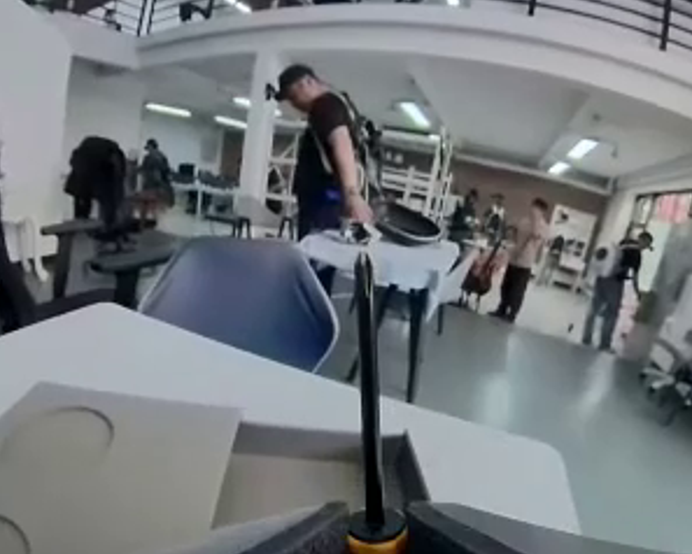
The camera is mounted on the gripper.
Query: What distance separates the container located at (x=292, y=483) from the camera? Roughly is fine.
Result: Close to 0.24 m.
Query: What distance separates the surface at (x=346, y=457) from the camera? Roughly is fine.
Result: Close to 0.27 m.
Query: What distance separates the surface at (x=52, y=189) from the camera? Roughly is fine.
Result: Close to 2.54 m.
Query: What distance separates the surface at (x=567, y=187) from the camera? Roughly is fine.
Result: Close to 4.71 m.
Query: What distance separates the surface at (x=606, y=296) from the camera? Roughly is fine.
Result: Close to 3.68 m.
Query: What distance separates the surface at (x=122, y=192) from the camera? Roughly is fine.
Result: Close to 2.54 m.
